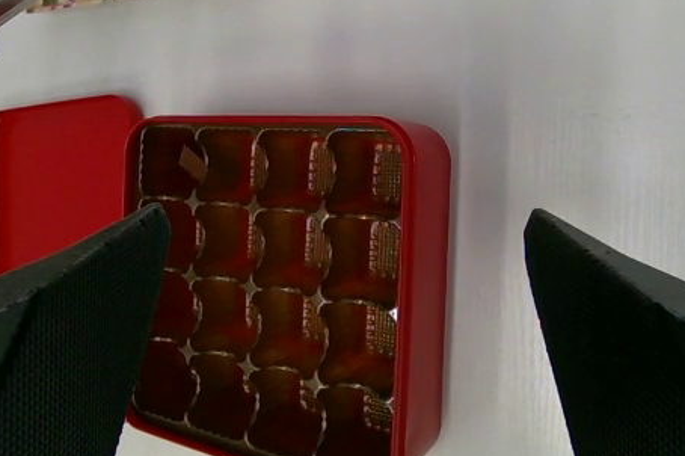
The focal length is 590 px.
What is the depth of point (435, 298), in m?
0.30
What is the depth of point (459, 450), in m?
0.31
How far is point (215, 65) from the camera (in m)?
0.40
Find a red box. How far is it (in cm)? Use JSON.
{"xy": [62, 168], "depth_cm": 46.4}
